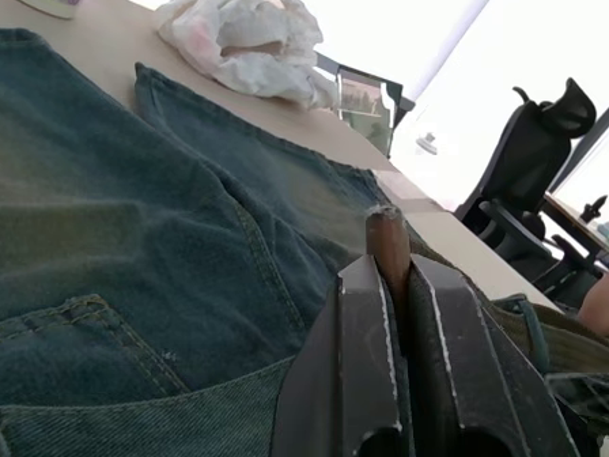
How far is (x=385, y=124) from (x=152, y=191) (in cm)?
97.8

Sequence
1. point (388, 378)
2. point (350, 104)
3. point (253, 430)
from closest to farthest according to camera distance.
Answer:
1. point (388, 378)
2. point (253, 430)
3. point (350, 104)

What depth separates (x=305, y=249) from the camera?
13.47 inches

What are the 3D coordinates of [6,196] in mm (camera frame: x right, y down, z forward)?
(-124, -13, 232)

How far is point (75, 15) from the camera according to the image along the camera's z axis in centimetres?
45.5

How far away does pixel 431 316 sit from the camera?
72mm

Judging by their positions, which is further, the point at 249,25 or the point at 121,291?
the point at 249,25

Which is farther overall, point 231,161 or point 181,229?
point 231,161

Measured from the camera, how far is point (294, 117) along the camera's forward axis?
0.627 m

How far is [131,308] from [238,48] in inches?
16.13

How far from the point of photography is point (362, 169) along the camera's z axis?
632 millimetres

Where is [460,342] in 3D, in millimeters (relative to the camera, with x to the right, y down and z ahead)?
(20, 14, 66)

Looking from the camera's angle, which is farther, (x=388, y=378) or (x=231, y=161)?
(x=231, y=161)

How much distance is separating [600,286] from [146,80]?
0.867 meters

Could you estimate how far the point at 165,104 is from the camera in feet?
1.310

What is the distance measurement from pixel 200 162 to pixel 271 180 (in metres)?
0.110

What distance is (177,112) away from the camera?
0.404 meters

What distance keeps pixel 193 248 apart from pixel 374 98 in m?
0.904

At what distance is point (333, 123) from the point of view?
73.5cm

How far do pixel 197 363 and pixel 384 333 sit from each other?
0.509 ft

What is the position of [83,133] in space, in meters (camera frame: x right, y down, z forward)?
(-0.120, -0.052, 0.304)

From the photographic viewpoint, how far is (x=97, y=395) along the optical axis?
6.77 inches

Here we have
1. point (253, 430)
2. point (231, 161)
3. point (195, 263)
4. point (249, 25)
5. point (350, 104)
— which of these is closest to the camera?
point (253, 430)
